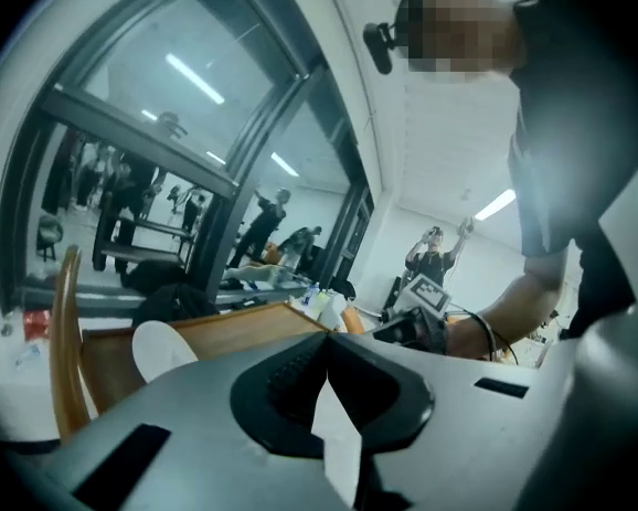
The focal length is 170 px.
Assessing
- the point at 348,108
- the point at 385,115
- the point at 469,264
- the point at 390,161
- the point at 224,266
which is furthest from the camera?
the point at 469,264

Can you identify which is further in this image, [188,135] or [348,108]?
[348,108]

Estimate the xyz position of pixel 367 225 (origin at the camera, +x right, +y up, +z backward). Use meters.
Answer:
(0.939, 0.585, -3.151)

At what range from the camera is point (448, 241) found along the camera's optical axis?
10.823 feet

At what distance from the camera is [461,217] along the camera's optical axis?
10.191 ft

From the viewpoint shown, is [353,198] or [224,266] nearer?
[224,266]

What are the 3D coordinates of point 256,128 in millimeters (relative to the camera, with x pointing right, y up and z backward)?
(-322, 651, -703)

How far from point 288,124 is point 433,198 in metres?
3.530

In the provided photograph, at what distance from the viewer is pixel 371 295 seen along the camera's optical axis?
3.696 m

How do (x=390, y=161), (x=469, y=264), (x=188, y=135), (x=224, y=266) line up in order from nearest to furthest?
(x=188, y=135)
(x=224, y=266)
(x=390, y=161)
(x=469, y=264)

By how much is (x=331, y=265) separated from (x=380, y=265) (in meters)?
1.900

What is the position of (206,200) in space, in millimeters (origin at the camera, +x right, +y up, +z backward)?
(-607, 298, -781)

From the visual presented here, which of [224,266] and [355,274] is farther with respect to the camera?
[355,274]

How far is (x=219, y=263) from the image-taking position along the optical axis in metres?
0.753

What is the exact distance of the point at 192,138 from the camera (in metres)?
0.520

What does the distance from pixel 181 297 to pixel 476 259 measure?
4.868 m

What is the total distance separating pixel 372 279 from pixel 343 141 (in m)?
2.942

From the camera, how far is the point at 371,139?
1.768 m

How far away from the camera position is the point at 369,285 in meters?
3.749

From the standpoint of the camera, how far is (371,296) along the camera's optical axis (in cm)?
369.1

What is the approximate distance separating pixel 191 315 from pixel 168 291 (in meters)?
0.143

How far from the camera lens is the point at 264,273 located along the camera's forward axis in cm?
178.9

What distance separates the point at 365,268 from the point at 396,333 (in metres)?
2.949
